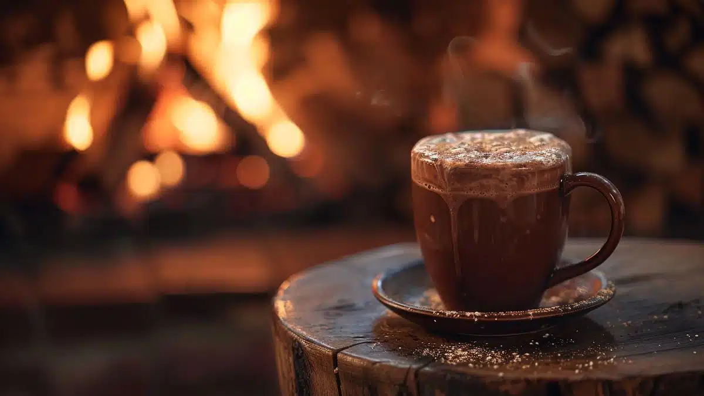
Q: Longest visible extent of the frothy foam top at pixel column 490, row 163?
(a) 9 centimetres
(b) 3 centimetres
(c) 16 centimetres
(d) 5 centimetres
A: a
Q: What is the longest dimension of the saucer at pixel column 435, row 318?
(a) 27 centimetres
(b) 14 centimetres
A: b
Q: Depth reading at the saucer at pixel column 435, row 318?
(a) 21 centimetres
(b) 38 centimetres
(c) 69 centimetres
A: c
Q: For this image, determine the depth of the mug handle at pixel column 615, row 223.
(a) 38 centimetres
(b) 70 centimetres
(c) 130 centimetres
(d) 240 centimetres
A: b
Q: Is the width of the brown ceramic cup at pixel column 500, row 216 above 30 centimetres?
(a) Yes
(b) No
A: b
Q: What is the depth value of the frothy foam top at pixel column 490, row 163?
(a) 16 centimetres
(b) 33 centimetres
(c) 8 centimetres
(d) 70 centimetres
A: d
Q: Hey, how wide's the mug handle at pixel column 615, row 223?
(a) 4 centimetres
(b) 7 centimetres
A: a
